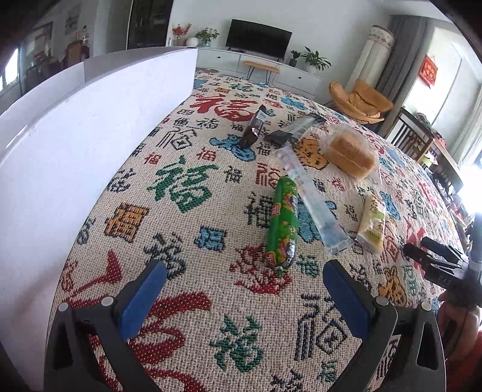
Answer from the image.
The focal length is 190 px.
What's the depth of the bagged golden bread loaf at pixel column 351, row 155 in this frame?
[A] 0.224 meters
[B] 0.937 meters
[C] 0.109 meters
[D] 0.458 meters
A
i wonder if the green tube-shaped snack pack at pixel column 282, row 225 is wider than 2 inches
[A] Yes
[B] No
B
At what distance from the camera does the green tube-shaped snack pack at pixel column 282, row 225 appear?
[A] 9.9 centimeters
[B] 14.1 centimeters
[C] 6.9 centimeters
B
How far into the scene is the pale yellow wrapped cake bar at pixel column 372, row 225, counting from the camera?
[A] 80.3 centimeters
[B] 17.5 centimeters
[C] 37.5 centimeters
B
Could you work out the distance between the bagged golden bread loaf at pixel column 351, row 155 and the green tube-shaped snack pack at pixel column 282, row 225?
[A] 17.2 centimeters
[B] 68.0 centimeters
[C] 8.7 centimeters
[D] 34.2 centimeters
A
